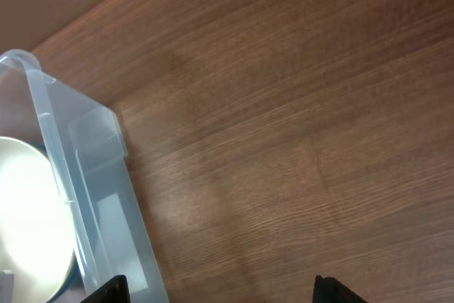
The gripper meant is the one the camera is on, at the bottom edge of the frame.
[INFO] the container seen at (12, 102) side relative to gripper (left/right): left
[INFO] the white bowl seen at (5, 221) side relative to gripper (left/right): left
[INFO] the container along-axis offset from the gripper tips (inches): 10
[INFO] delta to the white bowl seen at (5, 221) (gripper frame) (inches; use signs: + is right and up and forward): (-11, -6, 11)
